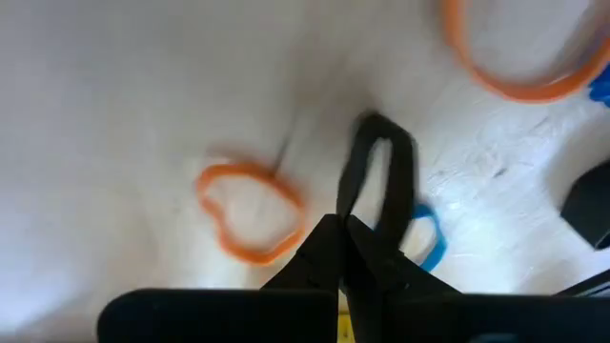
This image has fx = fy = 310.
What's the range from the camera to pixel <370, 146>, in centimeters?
11 cm.
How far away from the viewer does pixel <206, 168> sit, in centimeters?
12 cm.
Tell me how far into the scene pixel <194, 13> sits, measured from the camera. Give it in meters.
0.08 m.
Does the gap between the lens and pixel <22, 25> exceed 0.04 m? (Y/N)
Y.
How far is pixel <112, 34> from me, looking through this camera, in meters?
0.08 m.
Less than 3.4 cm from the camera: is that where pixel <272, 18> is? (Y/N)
N.
